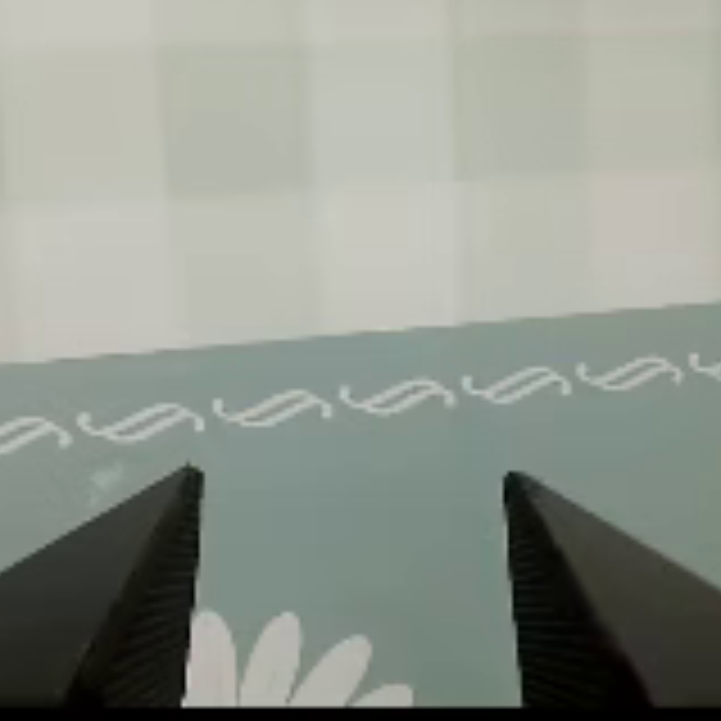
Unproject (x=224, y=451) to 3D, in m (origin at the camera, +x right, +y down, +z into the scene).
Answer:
(-0.037, 0.024, 0.294)

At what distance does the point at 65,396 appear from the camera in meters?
0.28

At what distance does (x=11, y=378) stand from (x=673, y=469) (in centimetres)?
18.9

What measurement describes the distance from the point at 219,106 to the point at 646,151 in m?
0.12

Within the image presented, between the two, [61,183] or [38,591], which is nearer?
[38,591]

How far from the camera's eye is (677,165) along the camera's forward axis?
31.4 centimetres

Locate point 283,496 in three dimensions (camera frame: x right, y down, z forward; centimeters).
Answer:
(-2.1, 3.7, 29.9)

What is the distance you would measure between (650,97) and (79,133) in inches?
6.27

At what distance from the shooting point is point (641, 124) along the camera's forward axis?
0.31m

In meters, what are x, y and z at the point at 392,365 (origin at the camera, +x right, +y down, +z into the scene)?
(0.009, 0.001, 0.302)

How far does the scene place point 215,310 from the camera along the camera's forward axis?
29.0 centimetres

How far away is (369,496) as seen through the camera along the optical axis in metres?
0.30

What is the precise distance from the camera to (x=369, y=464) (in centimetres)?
30.3

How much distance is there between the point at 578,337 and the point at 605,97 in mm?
69

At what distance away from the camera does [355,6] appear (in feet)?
0.95

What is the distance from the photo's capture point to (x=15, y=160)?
0.28m

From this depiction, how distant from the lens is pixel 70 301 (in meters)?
0.28

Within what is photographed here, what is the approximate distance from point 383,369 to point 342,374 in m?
0.01

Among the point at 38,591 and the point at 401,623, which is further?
the point at 401,623

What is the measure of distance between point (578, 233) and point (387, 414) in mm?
75

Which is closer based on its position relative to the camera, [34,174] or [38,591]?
[38,591]
